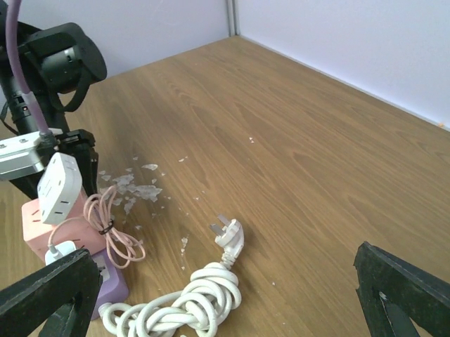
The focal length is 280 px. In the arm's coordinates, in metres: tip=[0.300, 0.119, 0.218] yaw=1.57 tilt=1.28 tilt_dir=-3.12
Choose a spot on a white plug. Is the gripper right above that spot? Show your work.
White plug: pixel (60, 185)
Spot straight below the gripper: below the image
Offset right in the image ≈ -0.162 m
Offset up in the image ≈ 0.128 m
Image right, in the arm's axes = (cos(yaw), sin(yaw)) = (cos(1.57), sin(1.57)) = (0.001, 1.000)
Image up, in the arm's axes = (-sin(yaw), cos(yaw)) = (-1.000, 0.001)
Move = offset right · image right + offset up · image up = -0.162 · (0.001, 1.000) + 0.128 · (-1.000, 0.001) = (-0.128, -0.162) m
Goal = tip + move = (0.300, 0.119) + (-0.128, -0.162) = (0.172, -0.043) m
Length of the move = √((-0.128)² + (-0.162)²) = 0.206 m
Lined up (within 0.02 m)? 0.206 ≥ 0.02, so no
